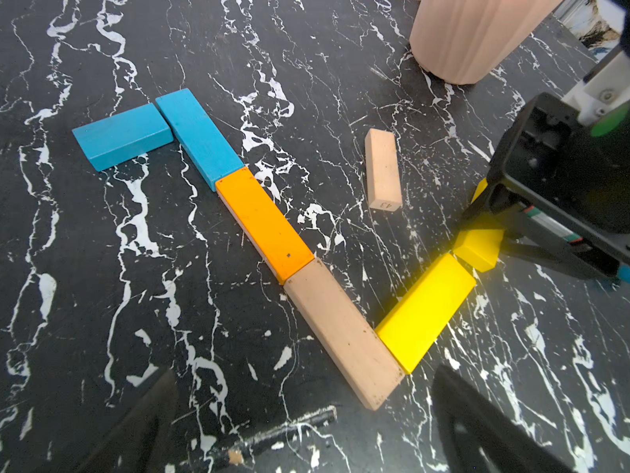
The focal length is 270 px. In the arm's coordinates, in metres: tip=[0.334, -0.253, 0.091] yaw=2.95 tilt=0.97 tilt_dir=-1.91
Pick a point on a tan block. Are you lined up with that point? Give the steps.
Tan block: pixel (366, 363)
Going straight down, the gripper lands at: (277, 379)
Error right in the picture: about 0.053 m
Error up in the picture: about 0.008 m
Picture right, in the arm's axes = (cos(yaw), sin(yaw)) = (cos(2.95), sin(2.95)) = (-0.982, 0.190)
Picture up, in the arm's axes = (-sin(yaw), cos(yaw)) = (-0.190, -0.982)
Move = error right * picture right + error up * picture up = 0.053 * (-0.982, 0.190) + 0.008 * (-0.190, -0.982) = (-0.054, 0.002) m
Target = tip + move = (0.334, -0.253) + (-0.054, 0.002) = (0.280, -0.251) m
Length of the move = sqrt((-0.054)^2 + 0.002^2) = 0.054 m
Lined up (within 0.02 m)? 0.054 >= 0.02, so no
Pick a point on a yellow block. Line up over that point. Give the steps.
Yellow block: pixel (413, 324)
Going straight down, the gripper lands at: (277, 379)
Error right in the picture: about 0.089 m
Error up in the picture: about 0.030 m
Picture right, in the arm's axes = (cos(yaw), sin(yaw)) = (cos(2.95), sin(2.95)) = (-0.982, 0.190)
Picture up, in the arm's axes = (-sin(yaw), cos(yaw)) = (-0.190, -0.982)
Move = error right * picture right + error up * picture up = 0.089 * (-0.982, 0.190) + 0.030 * (-0.190, -0.982) = (-0.093, -0.013) m
Target = tip + move = (0.334, -0.253) + (-0.093, -0.013) = (0.241, -0.266) m
Length of the move = sqrt((-0.093)^2 + (-0.013)^2) = 0.094 m
Lined up before moving (within 0.02 m)? 0.094 >= 0.02, so no
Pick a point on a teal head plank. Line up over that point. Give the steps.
Teal head plank: pixel (216, 161)
Going straight down, the gripper lands at: (277, 379)
Error right in the picture: about -0.055 m
Error up in the picture: about 0.139 m
Picture right, in the arm's axes = (cos(yaw), sin(yaw)) = (cos(2.95), sin(2.95)) = (-0.982, 0.190)
Picture up, in the arm's axes = (-sin(yaw), cos(yaw)) = (-0.190, -0.982)
Move = error right * picture right + error up * picture up = -0.055 * (-0.982, 0.190) + 0.139 * (-0.190, -0.982) = (0.028, -0.147) m
Target = tip + move = (0.334, -0.253) + (0.028, -0.147) = (0.362, -0.400) m
Length of the move = sqrt(0.028^2 + (-0.147)^2) = 0.150 m
Lined up before moving (within 0.02 m)? 0.150 >= 0.02, so no
